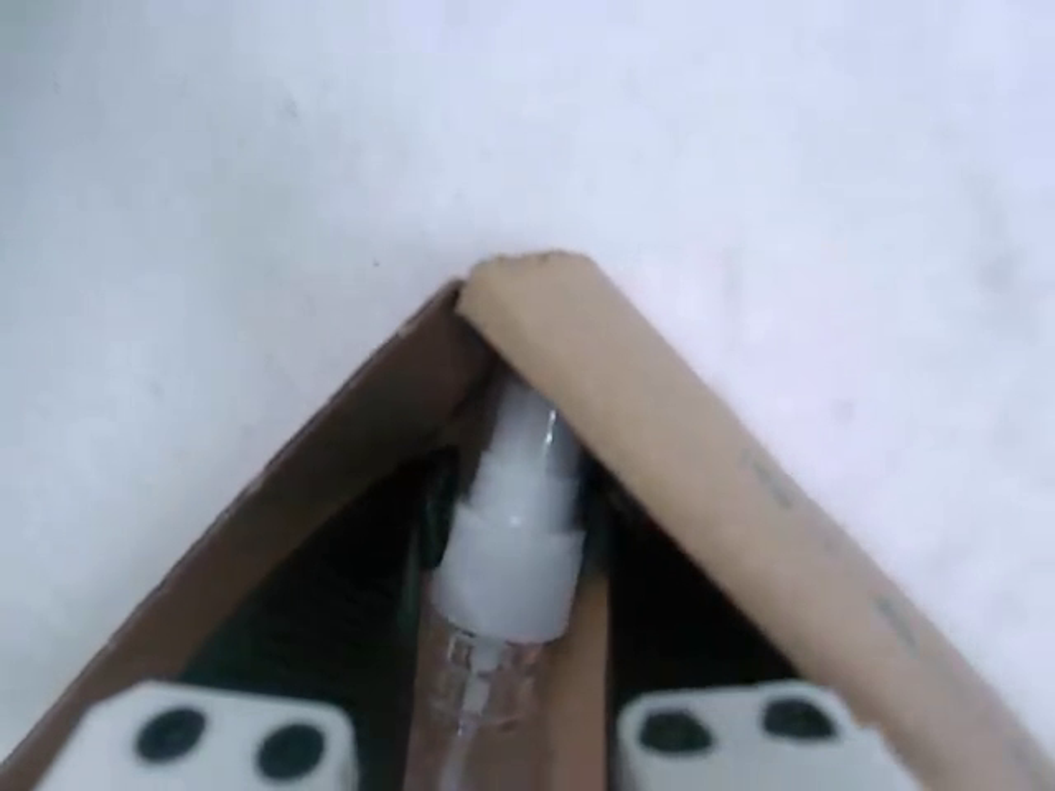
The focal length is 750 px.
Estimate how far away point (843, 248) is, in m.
0.11
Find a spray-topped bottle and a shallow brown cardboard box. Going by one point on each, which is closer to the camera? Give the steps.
Spray-topped bottle: at (503, 584), depth ≈ 12.2 cm
Shallow brown cardboard box: at (551, 313), depth ≈ 10.2 cm
Compare the depths: 10.2 < 12.2
Closer to the camera: shallow brown cardboard box
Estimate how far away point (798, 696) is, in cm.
7.9
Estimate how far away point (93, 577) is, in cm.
17.8
